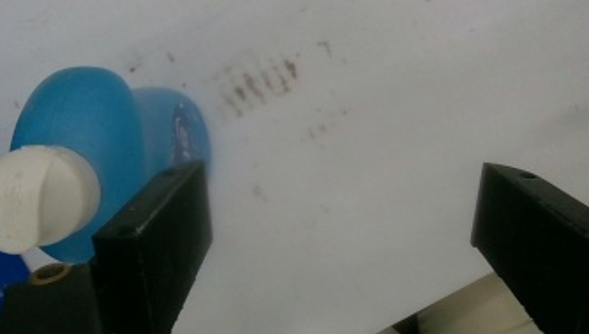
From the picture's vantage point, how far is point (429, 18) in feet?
1.017

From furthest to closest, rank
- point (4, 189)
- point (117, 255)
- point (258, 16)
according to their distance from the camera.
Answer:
point (258, 16), point (4, 189), point (117, 255)

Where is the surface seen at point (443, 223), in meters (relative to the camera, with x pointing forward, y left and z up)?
(0.326, -0.129, -0.049)

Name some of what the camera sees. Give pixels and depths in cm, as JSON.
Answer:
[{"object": "blue bottle", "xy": [97, 145], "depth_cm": 14.7}, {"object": "white cap", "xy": [37, 198], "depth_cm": 12.0}]

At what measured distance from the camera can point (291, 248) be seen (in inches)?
12.73

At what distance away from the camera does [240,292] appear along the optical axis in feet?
1.067

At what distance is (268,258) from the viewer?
32.3cm

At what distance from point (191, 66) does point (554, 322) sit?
0.288m

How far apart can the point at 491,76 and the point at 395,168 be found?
111 mm

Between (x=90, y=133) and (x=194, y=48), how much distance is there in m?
0.177

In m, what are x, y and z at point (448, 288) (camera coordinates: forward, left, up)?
(0.332, -0.136, -0.108)

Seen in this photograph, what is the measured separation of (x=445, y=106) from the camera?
1.040 feet

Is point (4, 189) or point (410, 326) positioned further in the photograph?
point (410, 326)

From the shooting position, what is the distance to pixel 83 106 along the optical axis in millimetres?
151

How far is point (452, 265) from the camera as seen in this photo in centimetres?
33.0

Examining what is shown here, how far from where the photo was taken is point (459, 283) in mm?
332

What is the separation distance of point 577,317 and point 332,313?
0.908 ft
